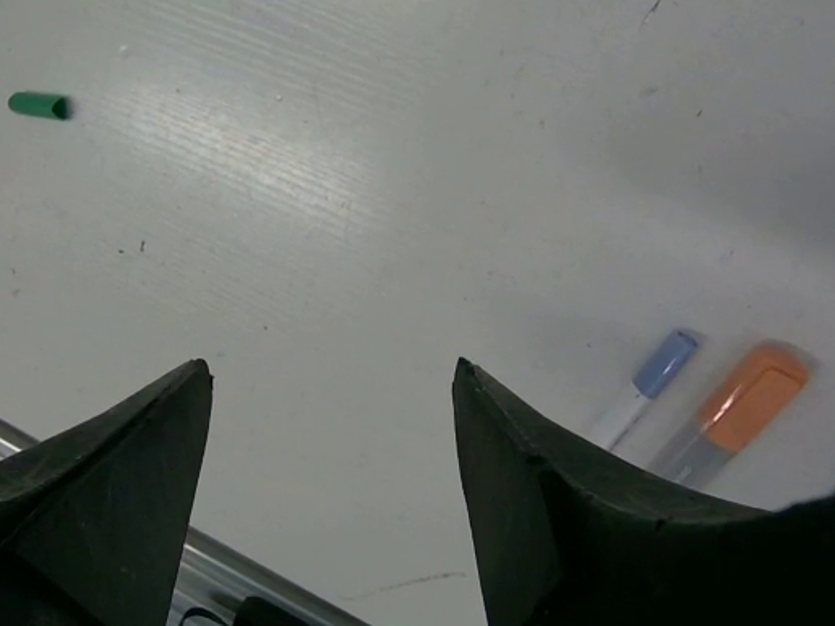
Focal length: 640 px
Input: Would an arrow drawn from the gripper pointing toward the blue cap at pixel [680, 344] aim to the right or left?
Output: right
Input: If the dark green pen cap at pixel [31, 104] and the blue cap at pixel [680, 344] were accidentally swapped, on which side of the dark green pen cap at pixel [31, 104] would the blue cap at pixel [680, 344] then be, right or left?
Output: left
